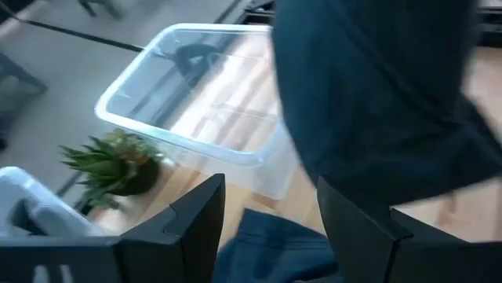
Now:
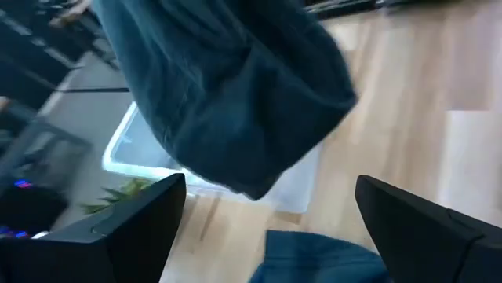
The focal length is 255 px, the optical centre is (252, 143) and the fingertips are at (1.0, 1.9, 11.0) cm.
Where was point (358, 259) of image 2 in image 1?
[318, 246]
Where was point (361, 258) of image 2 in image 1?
[321, 245]
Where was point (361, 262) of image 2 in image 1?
[320, 248]
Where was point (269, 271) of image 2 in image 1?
[241, 244]
